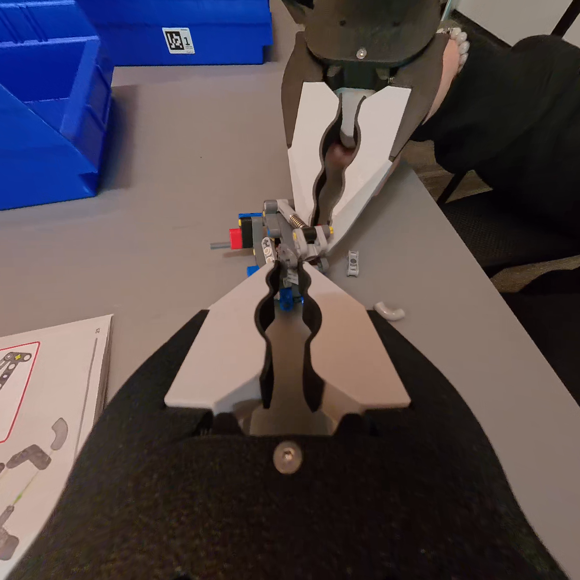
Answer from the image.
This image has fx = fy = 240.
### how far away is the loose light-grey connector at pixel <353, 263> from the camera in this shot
19.4 cm

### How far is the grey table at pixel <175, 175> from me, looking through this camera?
24.4 cm

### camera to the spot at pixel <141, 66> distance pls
41.1 cm

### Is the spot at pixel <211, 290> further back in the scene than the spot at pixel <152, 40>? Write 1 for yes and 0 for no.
0

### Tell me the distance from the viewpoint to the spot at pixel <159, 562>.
3.8 cm

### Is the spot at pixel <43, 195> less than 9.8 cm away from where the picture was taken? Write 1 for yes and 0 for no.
0

